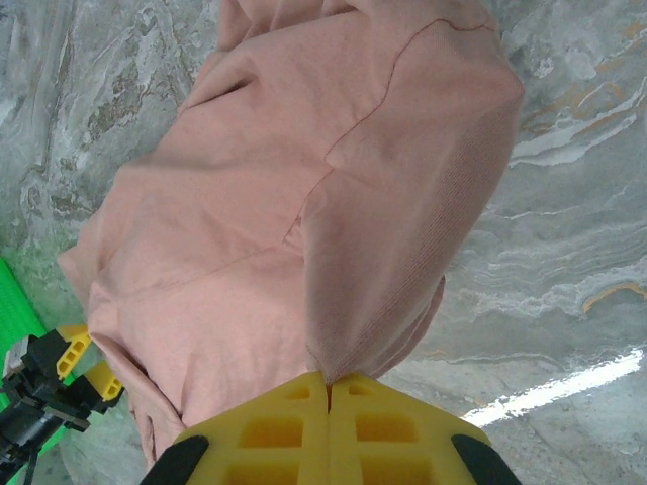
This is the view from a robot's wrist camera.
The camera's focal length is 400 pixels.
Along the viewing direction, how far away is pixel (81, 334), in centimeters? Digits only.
43.5
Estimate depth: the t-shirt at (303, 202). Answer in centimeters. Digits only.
25.9
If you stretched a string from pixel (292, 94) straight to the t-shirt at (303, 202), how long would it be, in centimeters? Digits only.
6.7
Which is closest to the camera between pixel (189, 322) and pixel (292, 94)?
pixel (292, 94)
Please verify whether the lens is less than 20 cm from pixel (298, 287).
No
